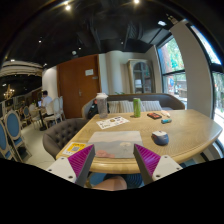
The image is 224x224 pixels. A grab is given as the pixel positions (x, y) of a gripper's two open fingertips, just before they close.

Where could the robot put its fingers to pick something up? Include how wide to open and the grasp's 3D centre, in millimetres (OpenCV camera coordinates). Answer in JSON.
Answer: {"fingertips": [[156, 144], [169, 138]], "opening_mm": 84, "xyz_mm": [231, 135, 330]}

